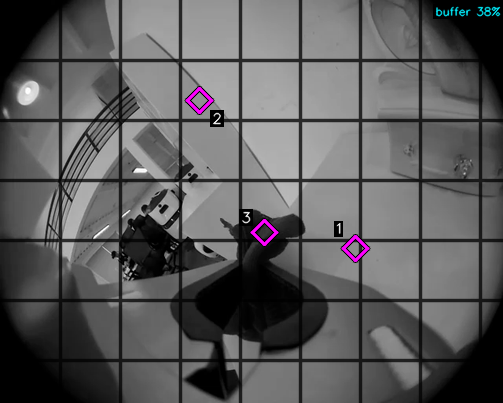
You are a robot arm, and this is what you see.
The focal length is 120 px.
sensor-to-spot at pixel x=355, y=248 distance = 10 cm
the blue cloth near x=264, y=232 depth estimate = 8 cm
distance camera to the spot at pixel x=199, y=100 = 47 cm
